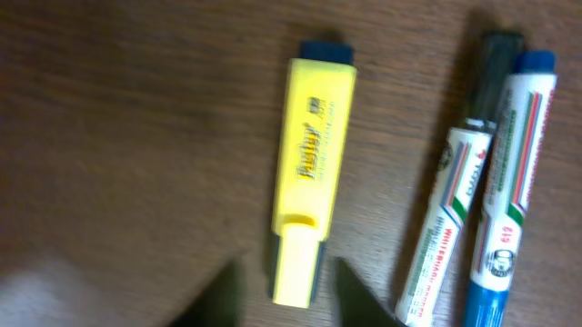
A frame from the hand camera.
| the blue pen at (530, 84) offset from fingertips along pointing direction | 1.7 in |
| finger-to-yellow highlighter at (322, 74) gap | 2.9 in |
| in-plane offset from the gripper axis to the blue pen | right 3.6 in and up 2.0 in |
